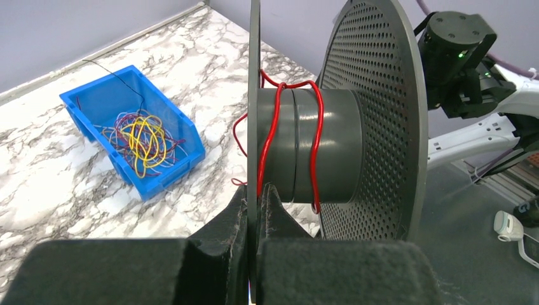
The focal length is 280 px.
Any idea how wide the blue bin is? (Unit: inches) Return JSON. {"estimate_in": 6.1}
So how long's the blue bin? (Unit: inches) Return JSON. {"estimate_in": 10.0}
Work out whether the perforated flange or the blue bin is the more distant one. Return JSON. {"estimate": "blue bin"}
